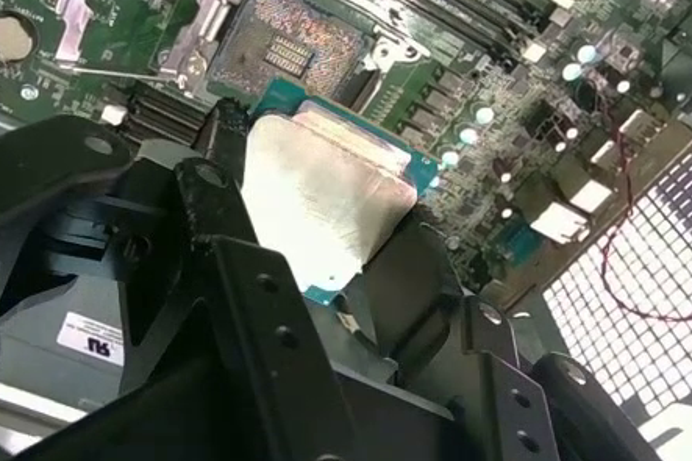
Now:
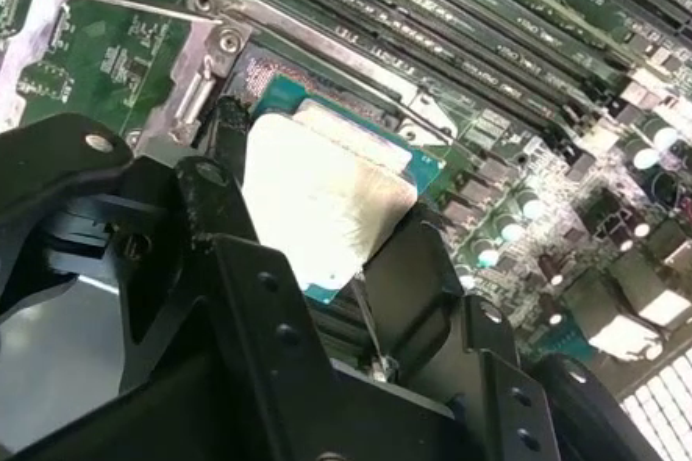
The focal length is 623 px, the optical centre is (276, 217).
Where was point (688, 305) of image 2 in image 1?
[609, 193]
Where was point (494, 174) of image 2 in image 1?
[452, 85]
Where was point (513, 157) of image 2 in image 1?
[467, 72]
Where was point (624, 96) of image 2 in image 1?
[551, 18]
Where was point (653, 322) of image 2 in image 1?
[583, 209]
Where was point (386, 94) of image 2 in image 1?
[365, 16]
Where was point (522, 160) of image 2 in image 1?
[475, 75]
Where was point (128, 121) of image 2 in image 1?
[161, 42]
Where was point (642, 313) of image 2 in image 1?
[573, 200]
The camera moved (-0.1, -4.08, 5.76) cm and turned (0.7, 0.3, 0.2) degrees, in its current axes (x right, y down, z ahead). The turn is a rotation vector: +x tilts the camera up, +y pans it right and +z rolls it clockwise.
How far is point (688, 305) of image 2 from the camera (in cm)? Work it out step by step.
In image 1: (609, 193)
Lens distortion: small
Without the rotation = (609, 193) rotated by (-0.7, -0.3, -0.2) degrees = (605, 200)
Disparity in y = 200 − 305 = -105 px
Pixels from centre = 200 − 217 = -17 px
Depth = (focal length × move down − pixels from centre × move ahead) / disparity = (623 × (-4.08) − (-17) × 5.76) / (-105) = (-2541.84 − (-97.92)) / (-105) = -2443.92 / (-105) = 23.3 cm
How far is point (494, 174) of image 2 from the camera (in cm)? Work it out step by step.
In image 1: (452, 85)
Lens distortion: small
Without the rotation = (452, 85) rotated by (-0.7, -0.3, -0.2) degrees = (448, 93)
Disparity in y = 93 − 174 = -81 px
Pixels from centre = 93 − 217 = -124 px
Depth = (focal length × move down − pixels from centre × move ahead) / disparity = (623 × (-4.08) − (-124) × 5.76) / (-81) = (-2541.84 − (-714.24)) / (-81) = -1827.6 / (-81) = 22.6 cm
